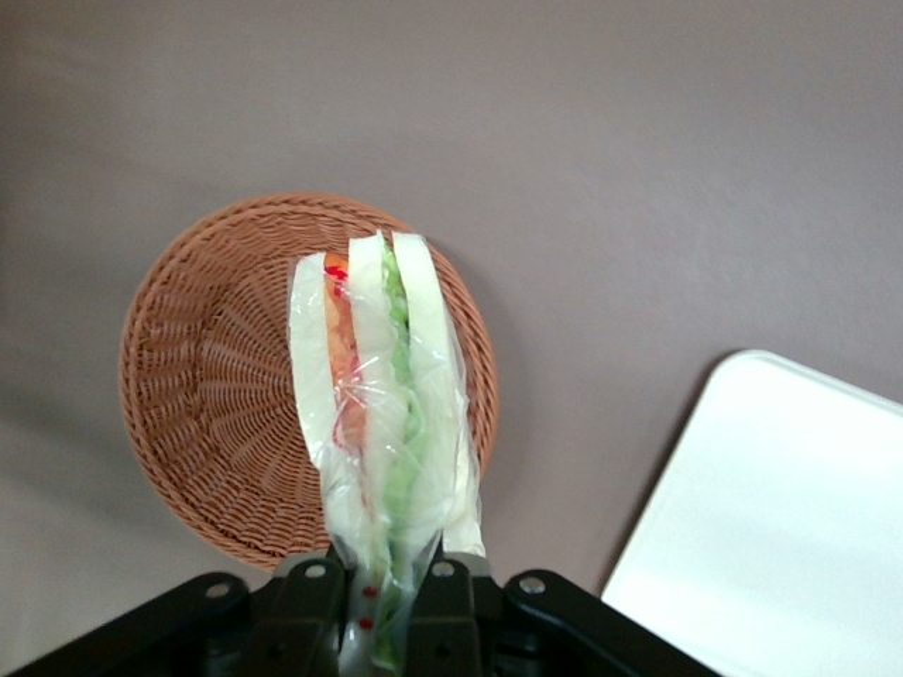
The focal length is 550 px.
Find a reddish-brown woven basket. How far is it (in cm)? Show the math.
Location: (205, 367)
Edges: (200, 535), (288, 194)
Size in the image = sqrt((288 - 200)**2 + (535 - 194)**2) = 352 px
Real size ~ 27.4 cm
Depth = focal length * real size / size in the image = 550 * 27.4 / 352 = 42.8 cm
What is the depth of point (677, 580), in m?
0.448
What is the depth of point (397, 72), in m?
0.420
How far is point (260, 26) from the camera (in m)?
0.427
